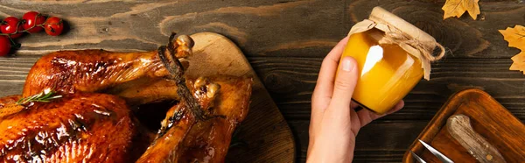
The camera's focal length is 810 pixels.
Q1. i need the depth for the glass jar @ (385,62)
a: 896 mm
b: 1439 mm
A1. a

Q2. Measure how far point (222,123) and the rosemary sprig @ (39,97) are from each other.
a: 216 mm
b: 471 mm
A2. a

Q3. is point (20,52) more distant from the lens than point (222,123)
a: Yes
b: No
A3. a

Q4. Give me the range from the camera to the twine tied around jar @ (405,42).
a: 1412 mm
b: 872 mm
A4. b

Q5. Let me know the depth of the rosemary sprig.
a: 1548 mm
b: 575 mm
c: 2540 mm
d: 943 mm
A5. d

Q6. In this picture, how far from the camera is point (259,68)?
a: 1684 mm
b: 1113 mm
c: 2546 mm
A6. b

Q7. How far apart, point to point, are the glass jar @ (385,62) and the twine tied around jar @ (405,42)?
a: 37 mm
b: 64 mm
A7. a

